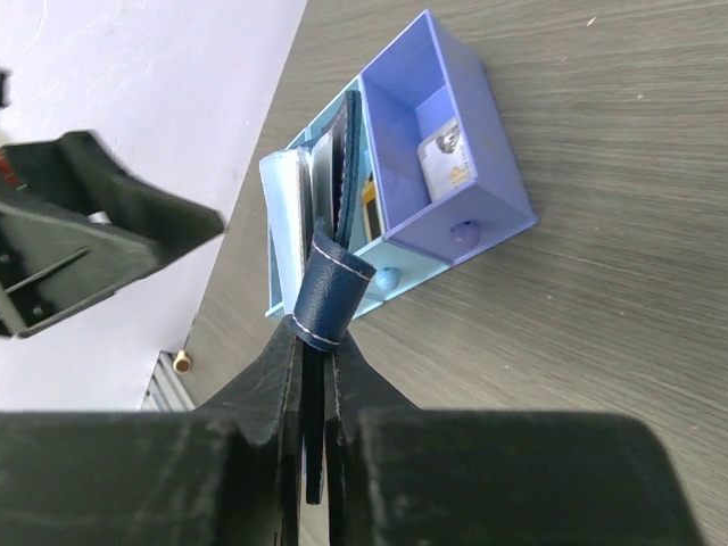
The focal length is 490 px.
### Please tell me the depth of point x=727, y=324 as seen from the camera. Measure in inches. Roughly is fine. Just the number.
10

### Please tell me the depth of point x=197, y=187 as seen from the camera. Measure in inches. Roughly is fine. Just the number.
29

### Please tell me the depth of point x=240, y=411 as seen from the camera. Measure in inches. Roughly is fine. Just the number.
3

